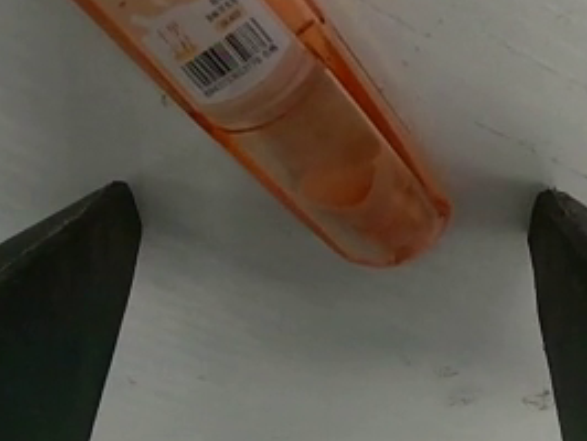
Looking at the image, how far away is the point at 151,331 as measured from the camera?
17.2 centimetres

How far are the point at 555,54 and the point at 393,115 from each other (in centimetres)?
2.7

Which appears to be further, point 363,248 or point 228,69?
point 363,248

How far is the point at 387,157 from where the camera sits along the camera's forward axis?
0.428 feet

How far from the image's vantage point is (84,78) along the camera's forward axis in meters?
0.138

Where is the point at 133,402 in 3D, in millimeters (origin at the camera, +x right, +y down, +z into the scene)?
(-32, 36, 184)

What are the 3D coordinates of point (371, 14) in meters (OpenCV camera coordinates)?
(0.012, -0.031, 0.128)

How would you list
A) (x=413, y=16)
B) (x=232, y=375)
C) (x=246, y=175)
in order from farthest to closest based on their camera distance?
1. (x=232, y=375)
2. (x=246, y=175)
3. (x=413, y=16)

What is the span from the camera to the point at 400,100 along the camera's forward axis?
136 mm

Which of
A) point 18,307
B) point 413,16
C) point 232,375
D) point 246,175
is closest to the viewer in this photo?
point 18,307

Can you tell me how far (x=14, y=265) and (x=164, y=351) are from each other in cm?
6.9

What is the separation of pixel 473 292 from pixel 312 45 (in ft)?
0.205

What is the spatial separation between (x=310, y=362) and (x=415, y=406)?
0.024 metres

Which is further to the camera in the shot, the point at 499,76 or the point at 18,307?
the point at 499,76

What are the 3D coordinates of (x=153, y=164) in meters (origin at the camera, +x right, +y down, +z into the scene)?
(-0.023, -0.010, 0.148)

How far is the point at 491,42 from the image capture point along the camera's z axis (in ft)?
0.424

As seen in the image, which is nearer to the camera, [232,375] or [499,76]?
[499,76]

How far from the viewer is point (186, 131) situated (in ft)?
0.470

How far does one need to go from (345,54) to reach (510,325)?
6.7 centimetres

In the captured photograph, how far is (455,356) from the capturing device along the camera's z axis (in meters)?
0.170

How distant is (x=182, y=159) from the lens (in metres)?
0.147

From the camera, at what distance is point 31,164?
15.0 cm
